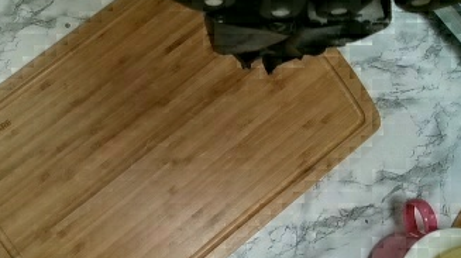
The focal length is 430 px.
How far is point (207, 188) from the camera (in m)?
0.456
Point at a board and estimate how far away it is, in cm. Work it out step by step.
Pixel: (144, 168)
Endpoints: (73, 31), (236, 249)
Span in the image = sqrt((236 - 73)**2 + (249 - 31)**2) = 272 px
Real span ~ 29.4 cm
Distance from the camera = focal length * real span / span in the image = 430 * 29.4 / 272 = 46.5 cm
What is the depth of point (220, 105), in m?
0.469
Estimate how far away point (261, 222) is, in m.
0.453
